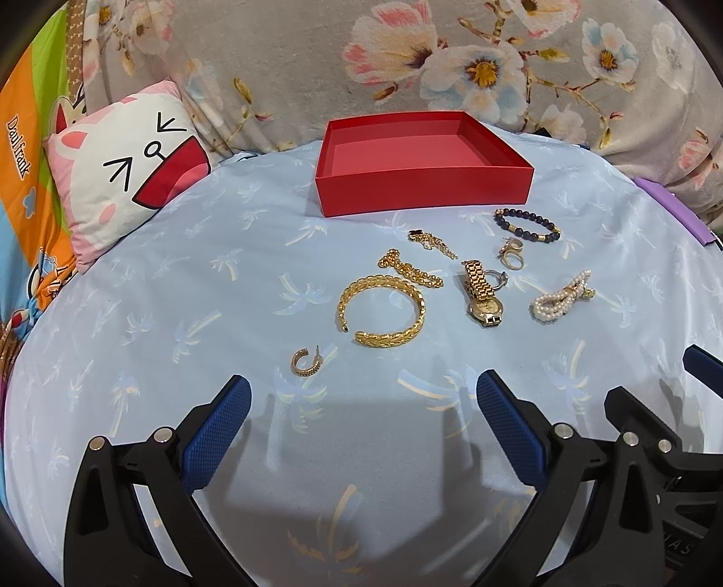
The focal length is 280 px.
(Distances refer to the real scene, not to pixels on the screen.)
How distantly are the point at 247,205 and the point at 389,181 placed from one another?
205mm

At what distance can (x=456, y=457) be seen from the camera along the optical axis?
0.363 feet

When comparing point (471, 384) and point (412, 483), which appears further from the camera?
point (471, 384)

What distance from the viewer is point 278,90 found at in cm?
43.2

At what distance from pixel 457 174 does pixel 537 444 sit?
0.844 ft

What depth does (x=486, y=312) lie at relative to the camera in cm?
16.6

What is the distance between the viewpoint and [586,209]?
0.27m

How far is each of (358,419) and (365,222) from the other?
0.645 feet

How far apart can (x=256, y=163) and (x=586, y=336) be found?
1.746 feet

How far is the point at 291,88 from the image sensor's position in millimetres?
430

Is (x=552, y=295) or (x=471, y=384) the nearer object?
(x=471, y=384)

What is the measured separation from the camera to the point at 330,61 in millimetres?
384

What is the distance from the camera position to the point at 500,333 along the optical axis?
0.524 ft

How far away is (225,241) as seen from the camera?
0.28 metres

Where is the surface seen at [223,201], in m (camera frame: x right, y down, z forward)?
(-0.215, -0.143, 0.376)

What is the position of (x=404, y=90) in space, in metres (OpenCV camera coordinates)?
(0.083, -0.395, 0.430)

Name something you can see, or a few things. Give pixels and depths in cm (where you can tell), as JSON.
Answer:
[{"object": "floral grey blanket", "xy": [406, 58], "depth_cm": 37.1}, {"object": "pearl bracelet", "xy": [561, 300]}, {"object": "cartoon cat pillow", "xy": [121, 171]}, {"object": "empty red box", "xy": [424, 189], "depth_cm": 26.8}, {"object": "gold watch", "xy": [481, 293], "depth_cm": 17.0}, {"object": "gold hoop earring", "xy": [307, 361]}]

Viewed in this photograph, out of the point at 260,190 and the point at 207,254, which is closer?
the point at 207,254
